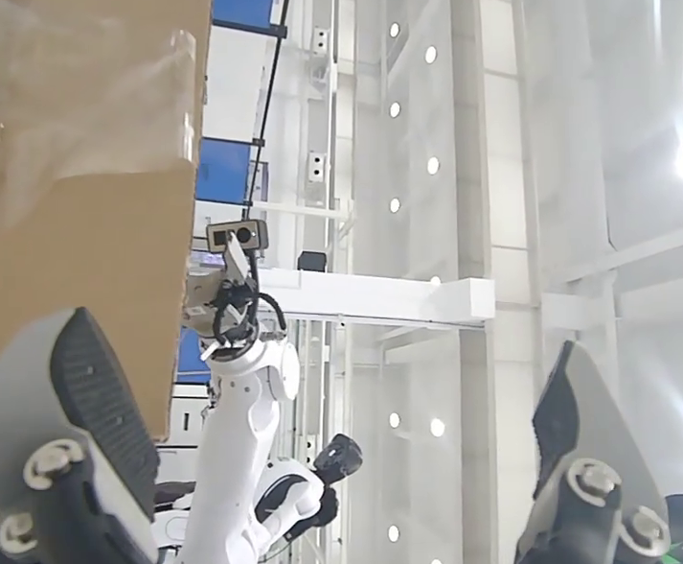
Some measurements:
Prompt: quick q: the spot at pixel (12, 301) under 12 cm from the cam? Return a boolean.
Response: false

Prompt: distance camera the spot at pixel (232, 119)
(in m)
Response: 3.740 m

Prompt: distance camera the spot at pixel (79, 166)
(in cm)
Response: 20.3 cm

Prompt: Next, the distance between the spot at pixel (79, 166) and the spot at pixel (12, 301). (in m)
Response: 0.069 m

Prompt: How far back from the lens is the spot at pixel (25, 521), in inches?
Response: 2.6 in

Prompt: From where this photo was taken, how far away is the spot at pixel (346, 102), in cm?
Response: 633.6 cm

